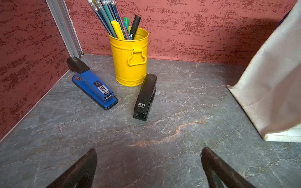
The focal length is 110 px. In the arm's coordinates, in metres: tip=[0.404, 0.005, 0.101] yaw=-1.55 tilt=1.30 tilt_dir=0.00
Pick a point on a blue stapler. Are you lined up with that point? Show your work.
Blue stapler: at (94, 84)
Going straight down, the gripper lands at: (144, 178)
Gap right in the picture ≈ -0.114 m
Gap up in the picture ≈ 0.141 m
Picture right, in the arm's axes = (cos(yaw), sin(yaw)) = (cos(-1.55), sin(-1.55)) = (0.021, -1.000)
Picture up, in the arm's axes = (-sin(yaw), cos(yaw)) = (1.000, 0.021)
Move = gap right * picture right + gap up * picture up = -0.114 * (0.021, -1.000) + 0.141 * (1.000, 0.021) = (0.139, 0.117) m
Target = tip + move = (0.404, 0.005) + (0.139, 0.117) = (0.543, 0.122) m
Length of the move = sqrt(0.139^2 + 0.117^2) = 0.182 m
Lined up (within 0.02 m)? 0.182 >= 0.02, so no
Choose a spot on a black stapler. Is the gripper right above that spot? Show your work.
Black stapler: at (145, 97)
Going straight down, the gripper lands at: (144, 178)
Gap right in the picture ≈ -0.006 m
Gap up in the picture ≈ 0.117 m
Picture right, in the arm's axes = (cos(yaw), sin(yaw)) = (cos(-1.55), sin(-1.55)) = (0.021, -1.000)
Picture up, in the arm's axes = (-sin(yaw), cos(yaw)) = (1.000, 0.021)
Move = gap right * picture right + gap up * picture up = -0.006 * (0.021, -1.000) + 0.117 * (1.000, 0.021) = (0.117, 0.008) m
Target = tip + move = (0.404, 0.005) + (0.117, 0.008) = (0.521, 0.013) m
Length of the move = sqrt(0.117^2 + 0.008^2) = 0.117 m
Lined up (within 0.02 m)? 0.117 >= 0.02, so no
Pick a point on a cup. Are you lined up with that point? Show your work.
Cup: at (123, 65)
Going straight down, the gripper lands at: (144, 178)
Gap right in the picture ≈ -0.059 m
Gap up in the picture ≈ 0.189 m
Picture right, in the arm's axes = (cos(yaw), sin(yaw)) = (cos(-1.55), sin(-1.55)) = (0.021, -1.000)
Picture up, in the arm's axes = (-sin(yaw), cos(yaw)) = (1.000, 0.021)
Move = gap right * picture right + gap up * picture up = -0.059 * (0.021, -1.000) + 0.189 * (1.000, 0.021) = (0.188, 0.063) m
Target = tip + move = (0.404, 0.005) + (0.188, 0.063) = (0.592, 0.068) m
Length of the move = sqrt(0.188^2 + 0.063^2) = 0.198 m
Lined up (within 0.02 m)? 0.198 >= 0.02, so no
